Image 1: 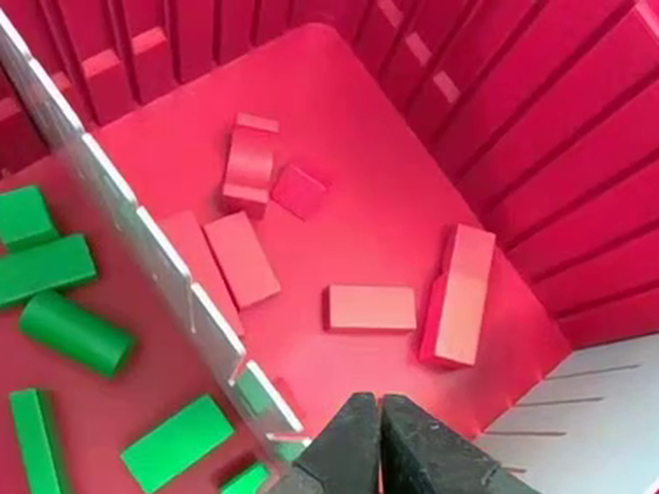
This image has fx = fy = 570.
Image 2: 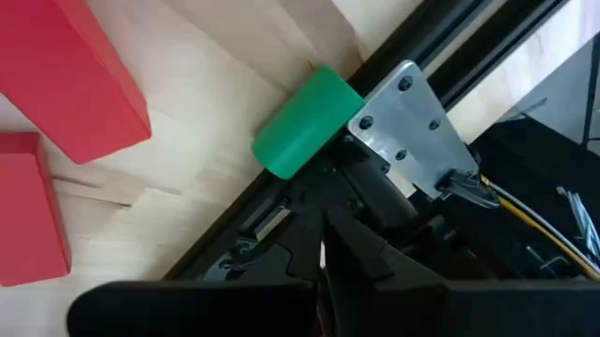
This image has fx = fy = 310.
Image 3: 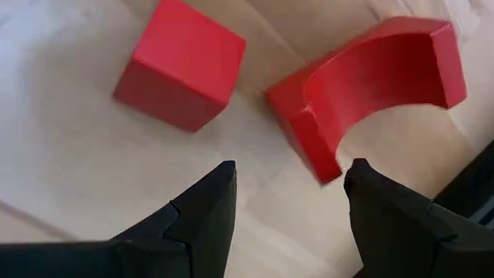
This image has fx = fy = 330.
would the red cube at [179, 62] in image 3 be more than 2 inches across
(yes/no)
no
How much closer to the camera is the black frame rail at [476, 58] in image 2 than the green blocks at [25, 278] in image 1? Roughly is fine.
6 inches
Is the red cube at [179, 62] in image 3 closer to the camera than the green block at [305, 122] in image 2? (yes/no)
yes
